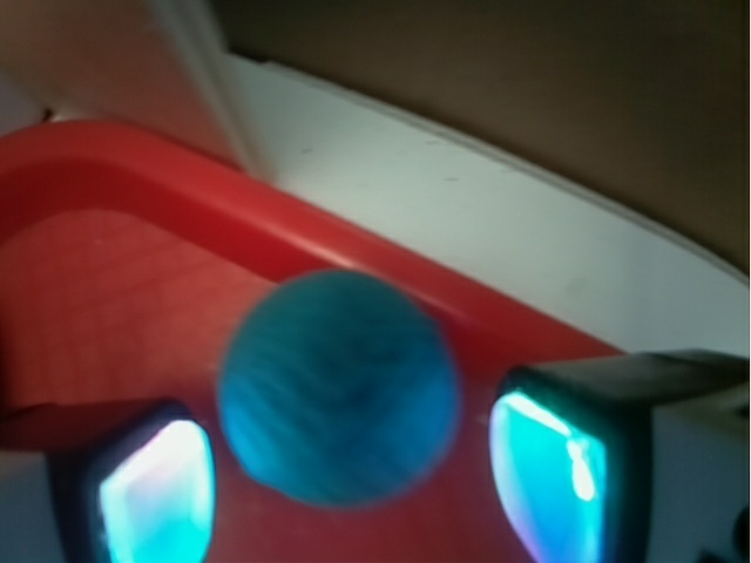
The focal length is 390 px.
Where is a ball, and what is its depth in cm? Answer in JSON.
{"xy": [340, 381], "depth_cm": 5.3}
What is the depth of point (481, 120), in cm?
10.1
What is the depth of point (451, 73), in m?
0.092
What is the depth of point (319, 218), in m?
0.082
